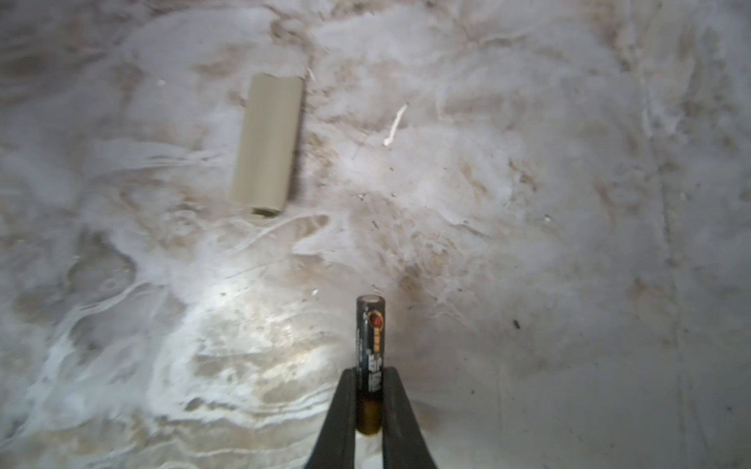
The slim black battery won't move. To reach it, does the smooth pale beige cover at <262, 174> go up or down in the image?
Answer: down
Assess: is the smooth pale beige cover at <262, 174> too wide for a finger spread of 1.4 centimetres? (Y/N)
Answer: Y
